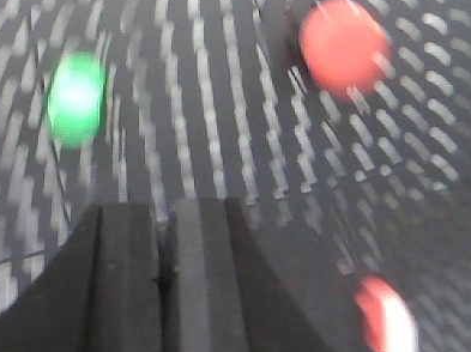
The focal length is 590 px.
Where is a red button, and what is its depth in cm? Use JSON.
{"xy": [343, 44], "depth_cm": 26.0}
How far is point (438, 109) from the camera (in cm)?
29.5
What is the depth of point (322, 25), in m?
0.261
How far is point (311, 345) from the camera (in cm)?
7.3
